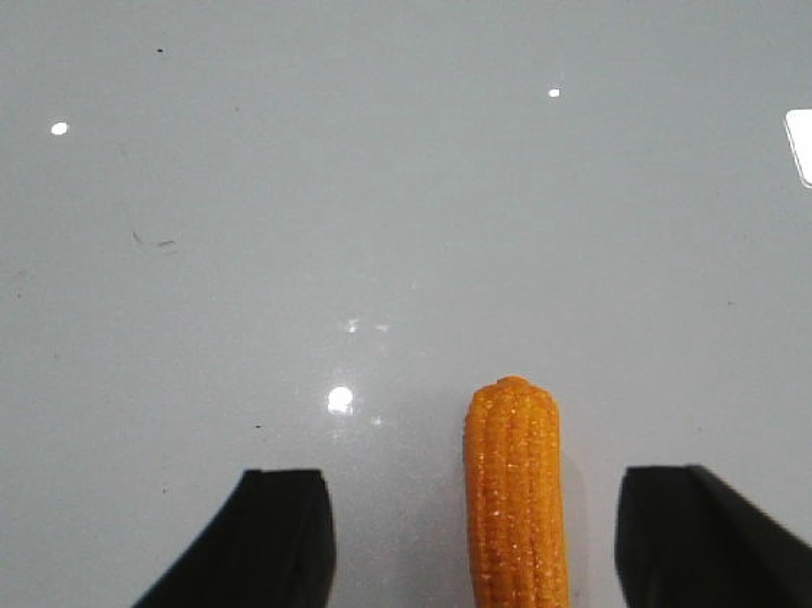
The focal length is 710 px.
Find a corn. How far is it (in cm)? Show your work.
Pixel: (516, 527)
Edge pixels: (468, 537), (565, 532)
Size in pixels = √((565 − 468)² + (537 − 532)²) = 97 px
Physical size ≈ 4.1 cm
Depth = focal length × physical size / size in pixels = 710 × 4.1 / 97 = 30.0 cm
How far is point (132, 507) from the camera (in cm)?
36.2
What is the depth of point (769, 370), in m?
0.382
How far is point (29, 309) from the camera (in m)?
0.445
